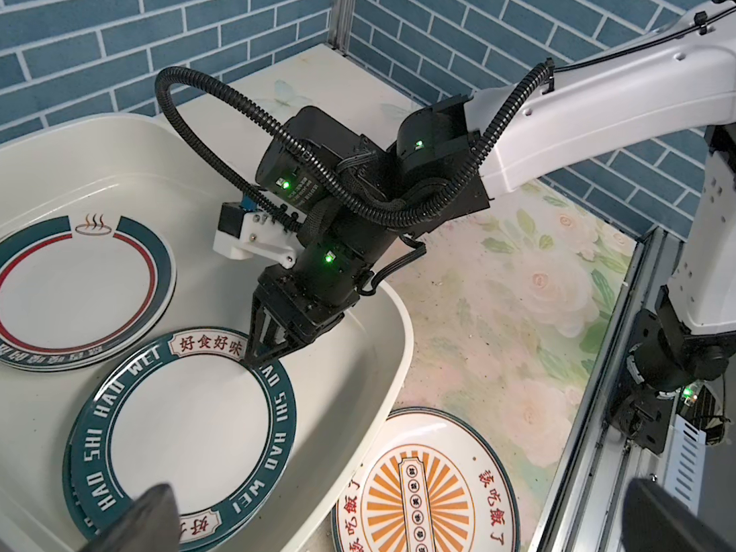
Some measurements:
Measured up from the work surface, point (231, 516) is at 3 cm.
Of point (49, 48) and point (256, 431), point (256, 431) is lower.
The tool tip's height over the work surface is 37 cm.
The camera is 47 cm above the work surface.
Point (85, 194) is 2 cm above the work surface.
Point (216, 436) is 2 cm above the work surface.
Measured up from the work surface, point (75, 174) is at 4 cm.
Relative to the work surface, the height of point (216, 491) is 2 cm.
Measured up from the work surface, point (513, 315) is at 0 cm.
